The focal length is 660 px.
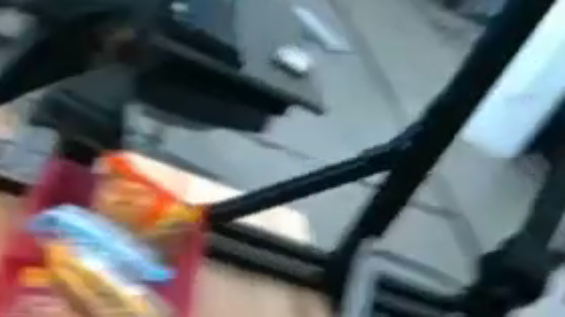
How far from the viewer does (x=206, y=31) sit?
3.915 ft

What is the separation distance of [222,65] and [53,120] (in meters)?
0.555

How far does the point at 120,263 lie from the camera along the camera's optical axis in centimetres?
60.2

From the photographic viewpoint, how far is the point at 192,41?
3.876ft

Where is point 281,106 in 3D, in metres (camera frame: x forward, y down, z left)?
(1.267, -0.096, 0.005)

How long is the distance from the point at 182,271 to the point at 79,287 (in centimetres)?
12.4

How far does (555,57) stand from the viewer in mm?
4755

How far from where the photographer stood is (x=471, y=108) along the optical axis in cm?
74.0

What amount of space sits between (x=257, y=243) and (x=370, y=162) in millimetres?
192

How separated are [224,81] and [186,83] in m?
0.071

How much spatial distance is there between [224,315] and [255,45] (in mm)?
725

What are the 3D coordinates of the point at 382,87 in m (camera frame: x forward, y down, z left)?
(4.645, -0.474, -0.679)

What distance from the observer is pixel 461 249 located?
11.260 ft

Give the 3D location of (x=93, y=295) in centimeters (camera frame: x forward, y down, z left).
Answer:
(56.3, 12.2, 16.8)

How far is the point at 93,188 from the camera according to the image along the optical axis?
68.6 cm

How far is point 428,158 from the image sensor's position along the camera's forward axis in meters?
0.773

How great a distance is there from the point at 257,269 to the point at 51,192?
11.31 inches

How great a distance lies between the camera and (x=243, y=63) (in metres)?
1.222
